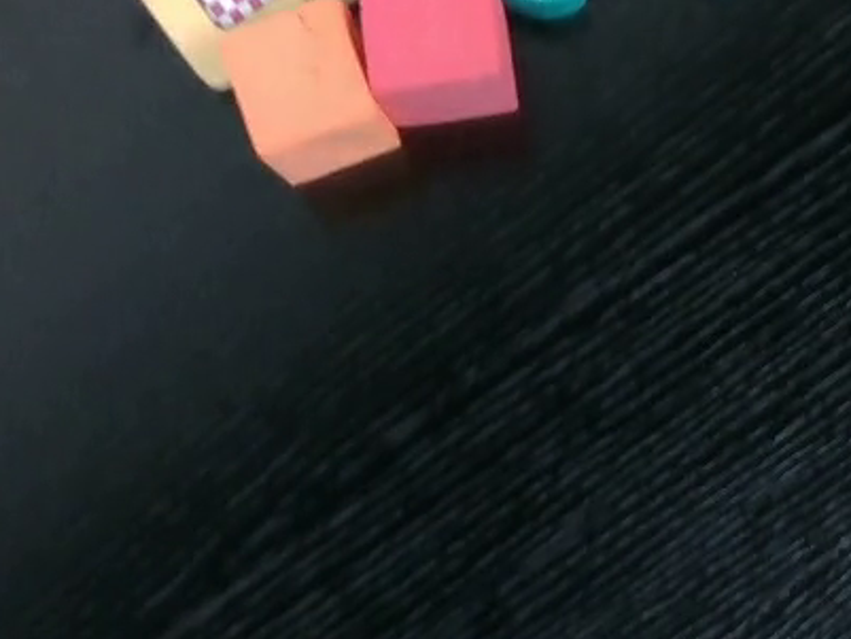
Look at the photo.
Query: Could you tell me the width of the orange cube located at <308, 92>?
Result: Approximately 34 millimeters.
